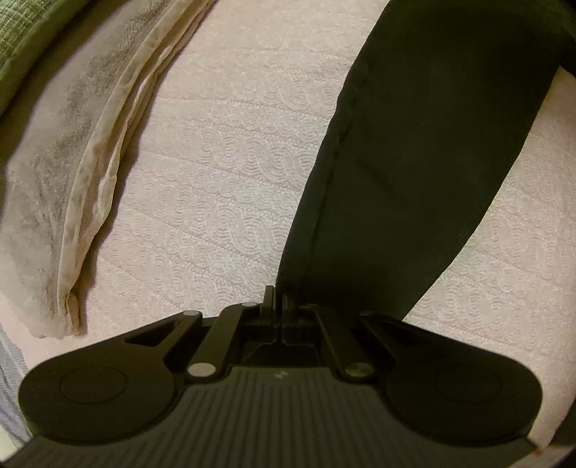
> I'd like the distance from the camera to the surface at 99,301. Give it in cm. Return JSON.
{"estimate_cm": 24.7}
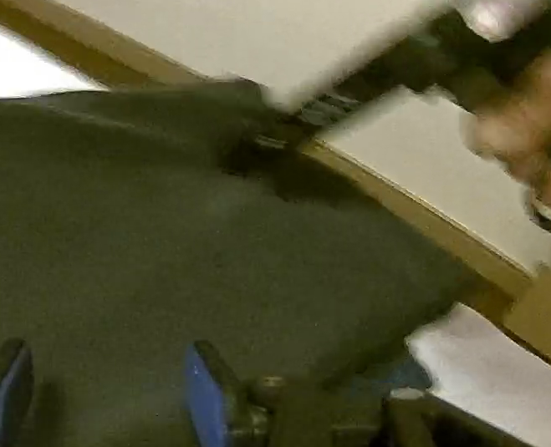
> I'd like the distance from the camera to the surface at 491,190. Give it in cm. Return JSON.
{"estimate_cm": 131.7}
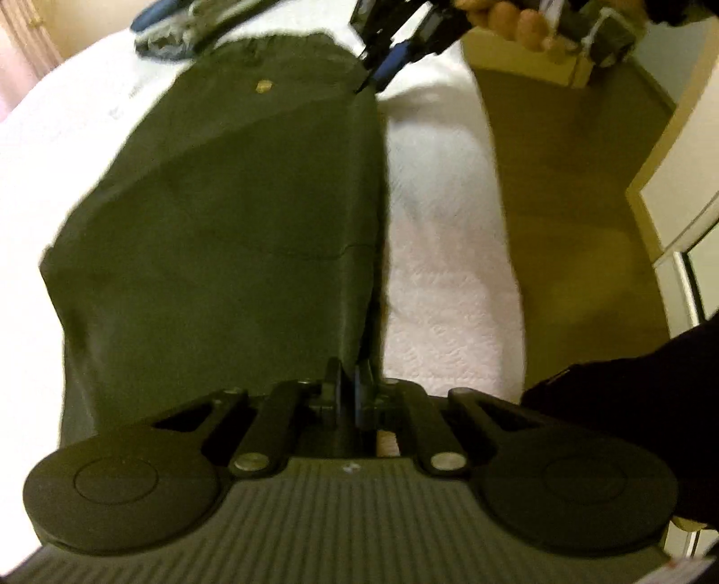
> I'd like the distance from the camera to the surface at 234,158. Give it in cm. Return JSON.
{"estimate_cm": 25.4}
